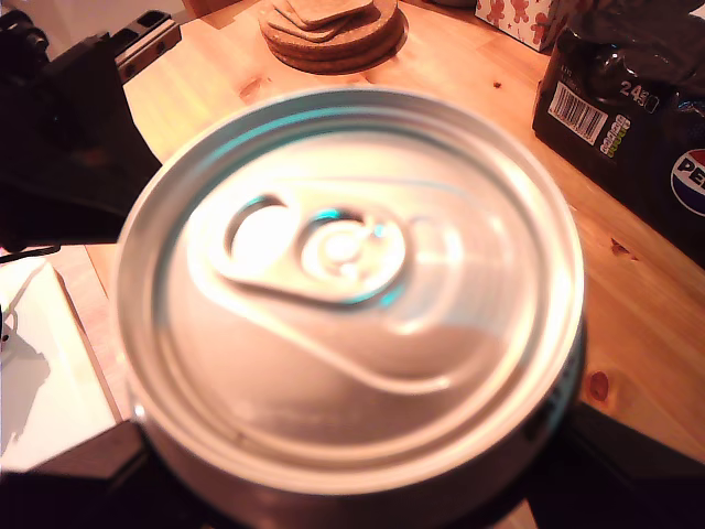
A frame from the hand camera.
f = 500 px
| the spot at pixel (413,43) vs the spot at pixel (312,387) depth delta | 22.7 in |
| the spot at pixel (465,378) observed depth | 2.8 in |
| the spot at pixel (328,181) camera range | 3.4 in |
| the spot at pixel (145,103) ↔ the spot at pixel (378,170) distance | 24.5 in |
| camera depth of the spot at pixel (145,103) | 24.3 in |
